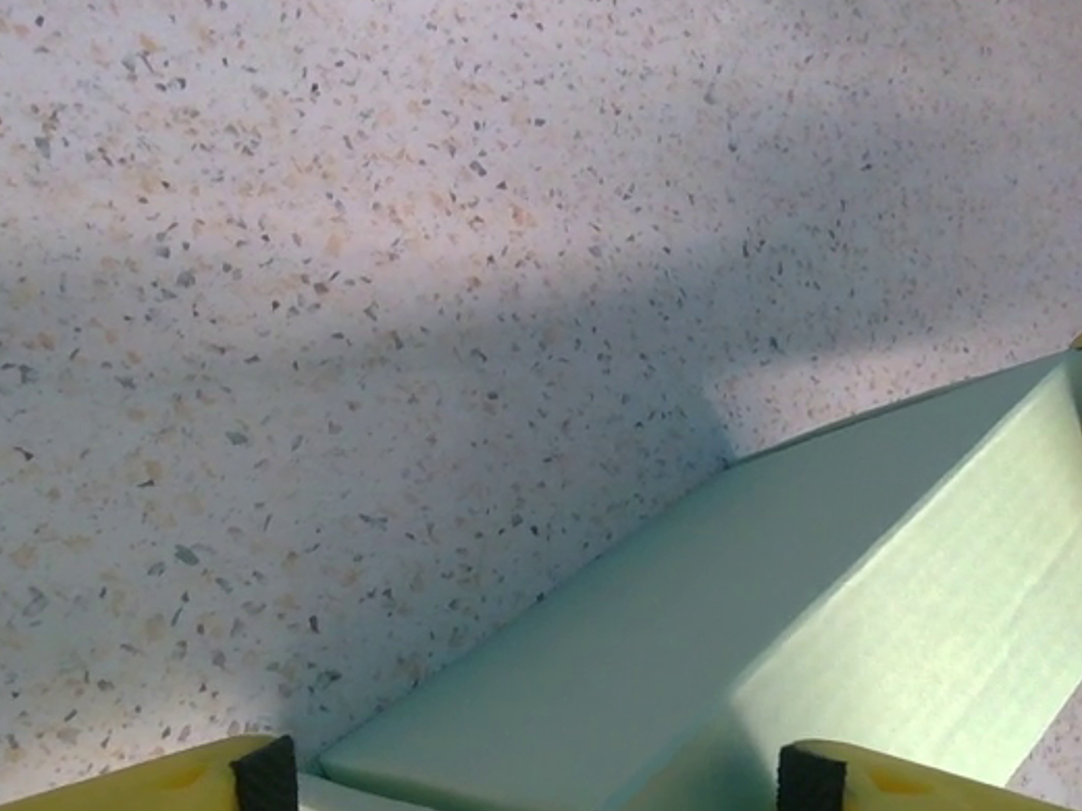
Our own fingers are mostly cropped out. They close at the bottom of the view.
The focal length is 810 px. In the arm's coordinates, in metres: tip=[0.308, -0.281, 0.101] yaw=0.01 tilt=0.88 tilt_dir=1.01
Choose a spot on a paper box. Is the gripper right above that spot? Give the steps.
Paper box: pixel (835, 612)
Going straight down, the gripper lands at: (533, 780)
Gap right in the picture: about 0.044 m
Gap up in the picture: about 0.021 m
Picture right, in the arm's axes = (cos(yaw), sin(yaw)) = (cos(0.01), sin(0.01)) = (1.000, 0.010)
Picture up, in the arm's axes = (-sin(yaw), cos(yaw)) = (-0.010, 1.000)
Move = gap right * picture right + gap up * picture up = 0.044 * (1.000, 0.010) + 0.021 * (-0.010, 1.000) = (0.044, 0.021) m
New position = tip + move = (0.308, -0.281) + (0.044, 0.021) = (0.352, -0.260) m
Distance to move = sqrt(0.044^2 + 0.021^2) = 0.049 m
Lined up (within 0.02 m)? 0.049 >= 0.02, so no
